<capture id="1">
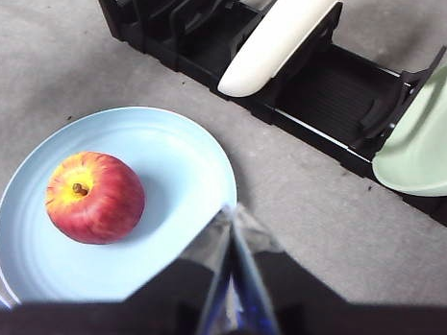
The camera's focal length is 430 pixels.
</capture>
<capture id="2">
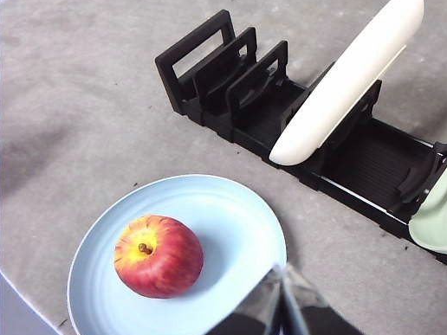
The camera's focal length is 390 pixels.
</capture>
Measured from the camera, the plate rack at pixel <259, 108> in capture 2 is 19 in away.
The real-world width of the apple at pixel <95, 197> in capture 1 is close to 3 in.
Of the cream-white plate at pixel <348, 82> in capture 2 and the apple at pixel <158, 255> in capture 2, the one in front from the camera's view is the cream-white plate.
